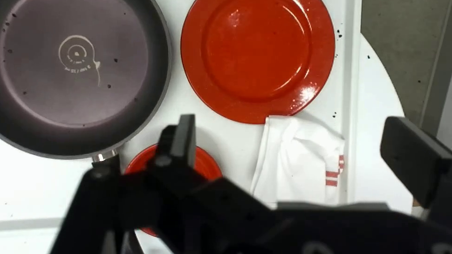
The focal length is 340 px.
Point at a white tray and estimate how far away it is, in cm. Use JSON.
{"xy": [27, 194], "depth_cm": 58.1}
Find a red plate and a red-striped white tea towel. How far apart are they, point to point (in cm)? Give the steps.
Red plate: pixel (257, 44), depth ~ 57.0 cm
Red-striped white tea towel: pixel (302, 161), depth ~ 56.7 cm
Gap in the image plane ~ 20.8 cm
Depth gap = 57.0 - 56.7 = 0.3 cm
Straight-line distance = sqrt(gap in the image plane**2 + depth gap**2) = sqrt(20.8**2 + 0.3**2) = 20.8 cm
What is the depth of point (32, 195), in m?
0.582
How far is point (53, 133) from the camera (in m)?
0.548
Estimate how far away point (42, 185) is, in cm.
58.1
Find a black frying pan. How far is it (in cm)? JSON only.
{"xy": [73, 52], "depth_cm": 55.3}
